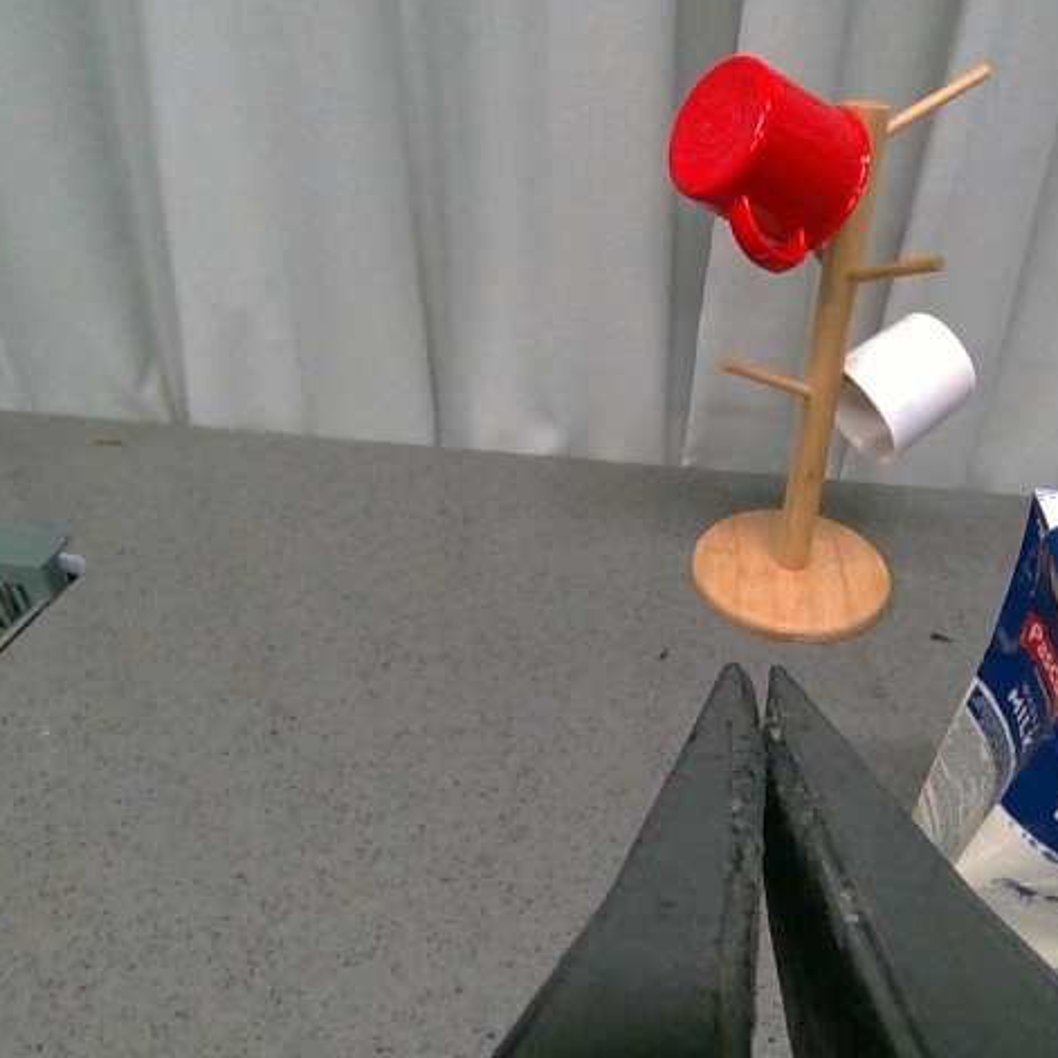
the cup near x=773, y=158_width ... 9.2 cm
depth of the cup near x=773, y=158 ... 39.1 cm
